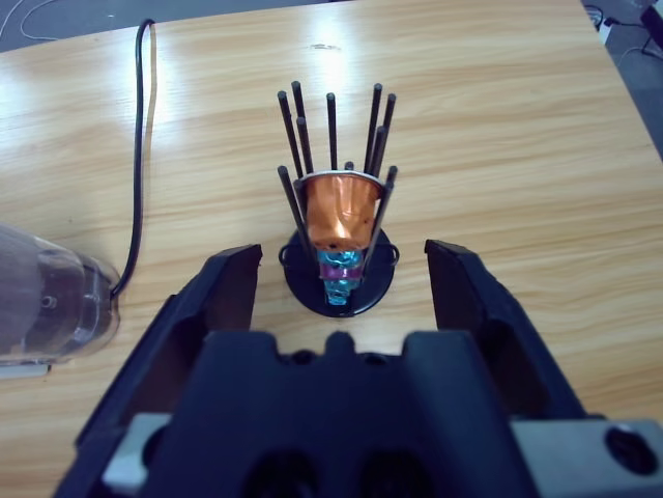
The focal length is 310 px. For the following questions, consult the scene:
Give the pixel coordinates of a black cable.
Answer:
[138,155]

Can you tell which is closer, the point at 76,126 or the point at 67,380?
the point at 67,380

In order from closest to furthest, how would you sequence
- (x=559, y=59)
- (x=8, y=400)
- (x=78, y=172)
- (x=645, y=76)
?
(x=8, y=400), (x=78, y=172), (x=559, y=59), (x=645, y=76)

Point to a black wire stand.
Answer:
(375,284)

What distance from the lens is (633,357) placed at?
292mm

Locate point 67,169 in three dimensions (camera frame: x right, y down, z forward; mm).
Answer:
(-301, -103, 335)

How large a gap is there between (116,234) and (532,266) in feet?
1.409

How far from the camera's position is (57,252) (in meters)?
0.238

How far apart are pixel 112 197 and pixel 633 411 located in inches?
22.08

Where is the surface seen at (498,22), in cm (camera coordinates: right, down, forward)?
(21.0, -31.7, 39.8)

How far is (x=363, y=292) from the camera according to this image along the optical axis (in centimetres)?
29.3

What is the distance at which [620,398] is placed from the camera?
0.282 meters

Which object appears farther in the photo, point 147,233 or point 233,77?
point 233,77

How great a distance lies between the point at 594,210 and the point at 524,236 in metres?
0.088

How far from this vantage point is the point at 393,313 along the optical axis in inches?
11.79

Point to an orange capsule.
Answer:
(342, 213)

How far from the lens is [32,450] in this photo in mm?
261

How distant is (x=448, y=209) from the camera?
0.329m

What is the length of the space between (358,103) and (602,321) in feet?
1.139

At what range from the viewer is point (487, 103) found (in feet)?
1.197
